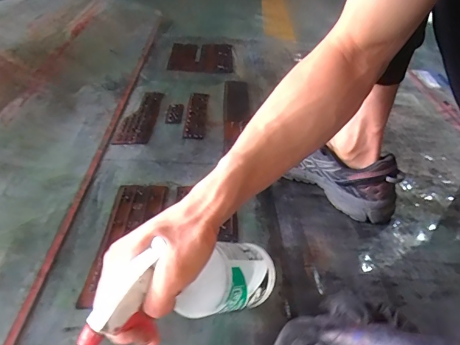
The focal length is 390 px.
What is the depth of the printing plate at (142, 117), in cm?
86.1
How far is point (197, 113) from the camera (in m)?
0.880
